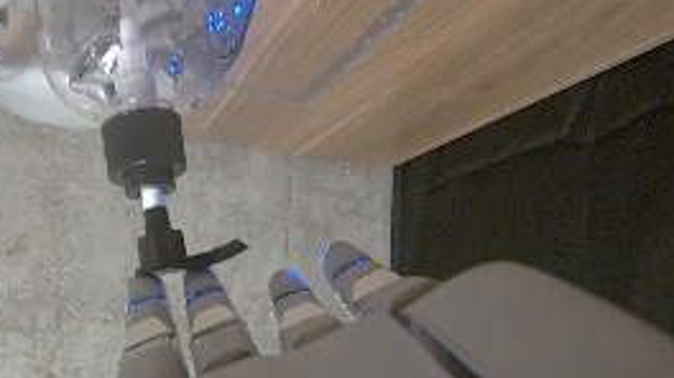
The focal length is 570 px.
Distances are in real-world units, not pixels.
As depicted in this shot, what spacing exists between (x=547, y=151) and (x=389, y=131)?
19.4 centimetres

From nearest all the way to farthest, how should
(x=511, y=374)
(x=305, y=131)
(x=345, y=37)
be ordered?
1. (x=511, y=374)
2. (x=345, y=37)
3. (x=305, y=131)

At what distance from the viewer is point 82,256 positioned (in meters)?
0.804

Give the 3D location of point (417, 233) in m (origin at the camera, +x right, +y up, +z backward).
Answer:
(0.114, -0.066, -0.932)

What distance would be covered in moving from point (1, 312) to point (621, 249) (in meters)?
0.763

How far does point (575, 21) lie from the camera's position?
567 millimetres

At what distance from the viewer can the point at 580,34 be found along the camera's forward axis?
58.4 cm

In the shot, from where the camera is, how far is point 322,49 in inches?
23.57

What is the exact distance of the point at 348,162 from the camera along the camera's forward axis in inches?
37.91

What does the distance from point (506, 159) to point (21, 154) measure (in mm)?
684

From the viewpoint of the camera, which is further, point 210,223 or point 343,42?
point 210,223

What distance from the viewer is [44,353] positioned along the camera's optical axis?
751 millimetres

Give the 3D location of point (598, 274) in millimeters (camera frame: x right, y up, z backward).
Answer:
(252, -81, -640)

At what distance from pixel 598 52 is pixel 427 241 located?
1.195 feet

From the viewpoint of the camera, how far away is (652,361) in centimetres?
6.7

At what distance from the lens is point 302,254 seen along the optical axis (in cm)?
95.0

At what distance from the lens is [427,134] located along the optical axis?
0.828 m

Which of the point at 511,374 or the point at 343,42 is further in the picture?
the point at 343,42

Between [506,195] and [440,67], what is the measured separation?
207 mm

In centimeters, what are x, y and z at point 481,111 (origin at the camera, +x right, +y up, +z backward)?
(16.4, 8.4, -74.9)

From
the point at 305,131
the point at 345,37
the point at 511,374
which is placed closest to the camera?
the point at 511,374

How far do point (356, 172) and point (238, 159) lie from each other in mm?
211

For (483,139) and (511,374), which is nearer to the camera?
(511,374)
